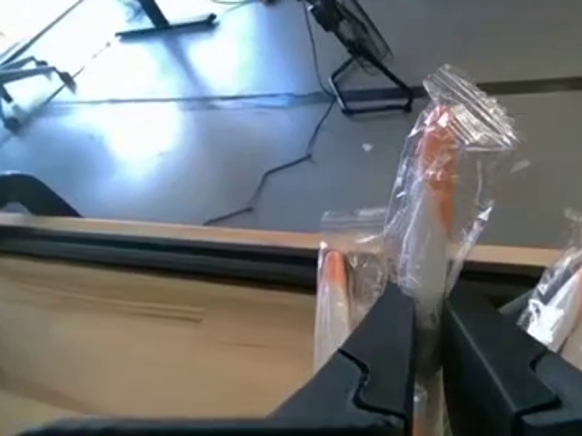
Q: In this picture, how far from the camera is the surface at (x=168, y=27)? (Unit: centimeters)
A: 321 cm
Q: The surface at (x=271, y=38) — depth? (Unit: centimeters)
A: 266 cm
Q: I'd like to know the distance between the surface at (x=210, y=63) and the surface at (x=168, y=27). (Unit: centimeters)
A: 67 cm
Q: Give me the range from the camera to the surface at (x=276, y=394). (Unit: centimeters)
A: 28 cm
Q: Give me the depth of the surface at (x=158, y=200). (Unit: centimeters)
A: 209 cm
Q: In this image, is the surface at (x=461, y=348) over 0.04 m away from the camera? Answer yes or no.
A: yes
